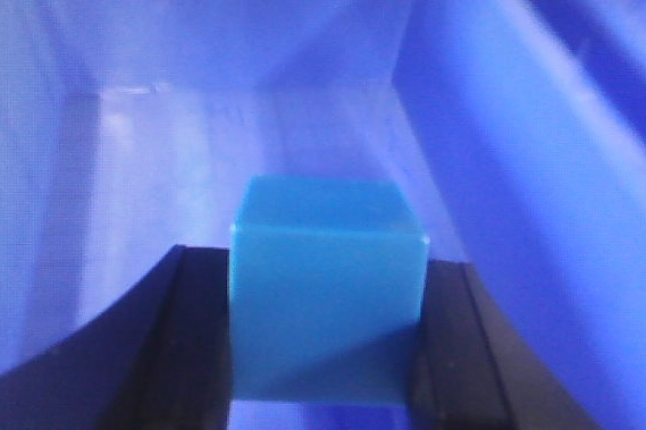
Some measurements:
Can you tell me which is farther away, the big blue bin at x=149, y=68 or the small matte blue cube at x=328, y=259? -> the big blue bin
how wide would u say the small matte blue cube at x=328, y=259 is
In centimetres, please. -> 3.2cm
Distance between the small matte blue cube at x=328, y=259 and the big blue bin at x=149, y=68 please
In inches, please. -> 17.5in
